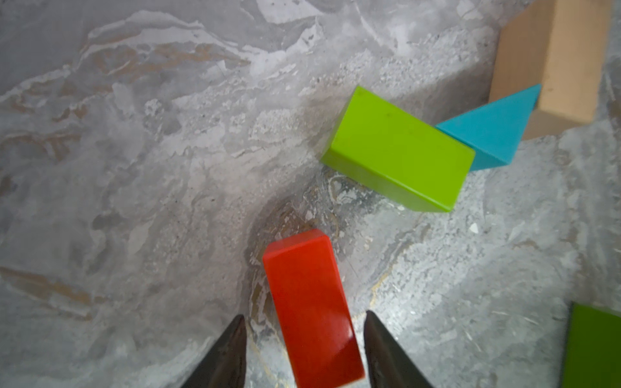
Before approaching the red brick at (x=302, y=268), how far must I move horizontally and vertically to be lined up?
Answer: left: 0.1 cm and up: 2.7 cm
